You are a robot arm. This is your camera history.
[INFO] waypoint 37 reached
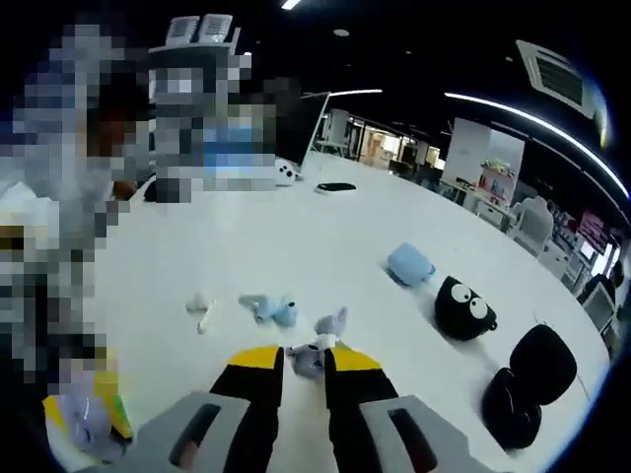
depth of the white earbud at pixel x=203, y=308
Approx. 0.145 m
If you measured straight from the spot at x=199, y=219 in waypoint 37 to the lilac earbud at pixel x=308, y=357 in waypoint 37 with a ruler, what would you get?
Approx. 0.251 m
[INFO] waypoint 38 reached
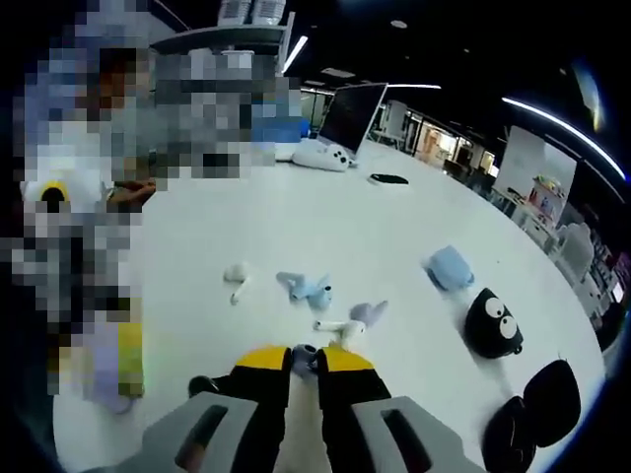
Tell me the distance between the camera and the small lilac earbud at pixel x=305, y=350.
Approx. 0.113 m
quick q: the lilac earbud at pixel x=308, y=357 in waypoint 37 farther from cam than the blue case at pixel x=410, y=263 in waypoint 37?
Nope
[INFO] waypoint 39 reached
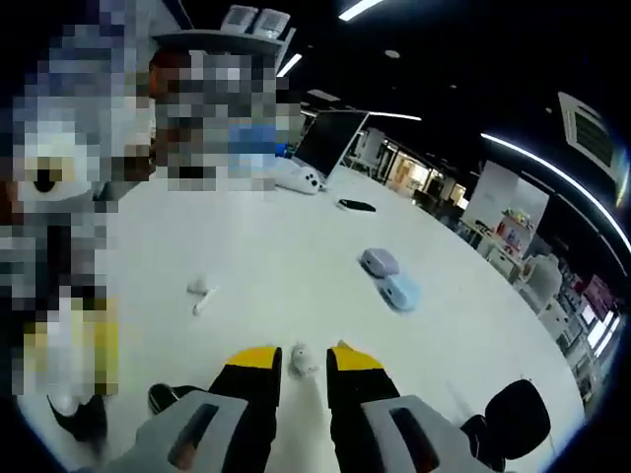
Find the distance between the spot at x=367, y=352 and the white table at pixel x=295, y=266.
Approx. 0.117 m
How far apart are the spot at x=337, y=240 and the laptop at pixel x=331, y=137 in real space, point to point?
Approx. 0.411 m
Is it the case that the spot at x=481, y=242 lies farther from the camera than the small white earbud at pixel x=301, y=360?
Yep
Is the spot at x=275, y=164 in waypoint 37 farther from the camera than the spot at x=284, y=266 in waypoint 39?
Yep
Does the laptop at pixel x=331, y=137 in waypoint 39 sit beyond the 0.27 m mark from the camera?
Yep
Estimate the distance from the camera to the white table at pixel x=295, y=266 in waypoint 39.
Approx. 0.226 m
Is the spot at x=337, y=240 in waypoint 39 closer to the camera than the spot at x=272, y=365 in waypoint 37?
Nope
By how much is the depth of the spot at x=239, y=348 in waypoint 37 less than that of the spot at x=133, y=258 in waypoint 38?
0.034 m
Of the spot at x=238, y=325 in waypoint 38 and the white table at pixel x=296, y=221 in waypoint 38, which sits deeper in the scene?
The white table at pixel x=296, y=221 in waypoint 38
